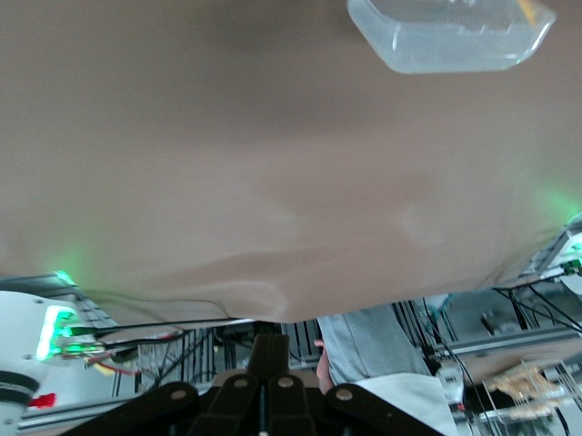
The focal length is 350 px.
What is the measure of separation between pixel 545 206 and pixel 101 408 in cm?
105.5

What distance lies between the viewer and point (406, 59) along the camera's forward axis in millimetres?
217

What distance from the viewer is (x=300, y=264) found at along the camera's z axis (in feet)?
1.90

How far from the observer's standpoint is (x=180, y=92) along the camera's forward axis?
1.070 feet

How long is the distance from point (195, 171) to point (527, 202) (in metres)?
0.51

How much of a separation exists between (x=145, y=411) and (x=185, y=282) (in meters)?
0.48

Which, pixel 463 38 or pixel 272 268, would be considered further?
pixel 272 268

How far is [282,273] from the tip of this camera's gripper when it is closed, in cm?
42.8

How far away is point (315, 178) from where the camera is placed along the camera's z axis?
1.430 feet

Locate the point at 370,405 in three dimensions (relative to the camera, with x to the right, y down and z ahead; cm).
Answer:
(2.3, 5.4, 10.4)

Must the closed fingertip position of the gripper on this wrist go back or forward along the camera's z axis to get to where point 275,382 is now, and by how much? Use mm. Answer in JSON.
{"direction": "back", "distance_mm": 48}

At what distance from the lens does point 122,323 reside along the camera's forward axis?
63.0 cm

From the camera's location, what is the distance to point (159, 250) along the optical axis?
1.596 feet

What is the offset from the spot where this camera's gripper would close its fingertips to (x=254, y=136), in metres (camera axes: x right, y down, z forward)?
(-0.032, -0.153, 0.212)

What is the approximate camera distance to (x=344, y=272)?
62.1 cm

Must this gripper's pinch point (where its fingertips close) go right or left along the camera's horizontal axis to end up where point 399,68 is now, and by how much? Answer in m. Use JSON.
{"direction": "right", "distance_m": 0.077}

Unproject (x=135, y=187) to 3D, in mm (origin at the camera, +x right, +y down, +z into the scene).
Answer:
(-180, -39, 400)

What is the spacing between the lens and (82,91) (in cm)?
31.1

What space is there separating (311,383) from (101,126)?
32.2 cm

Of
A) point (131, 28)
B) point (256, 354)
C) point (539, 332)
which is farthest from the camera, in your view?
point (539, 332)

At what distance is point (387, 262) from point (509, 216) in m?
0.21

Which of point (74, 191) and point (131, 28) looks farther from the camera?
point (74, 191)

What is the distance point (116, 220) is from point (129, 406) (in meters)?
0.37

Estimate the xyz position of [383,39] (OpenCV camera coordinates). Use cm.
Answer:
(5.5, -11.2, 21.4)

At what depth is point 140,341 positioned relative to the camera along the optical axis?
0.67 meters

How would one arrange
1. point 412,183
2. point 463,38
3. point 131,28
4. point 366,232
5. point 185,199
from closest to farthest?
point 463,38
point 131,28
point 185,199
point 412,183
point 366,232

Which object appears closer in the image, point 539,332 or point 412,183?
point 412,183
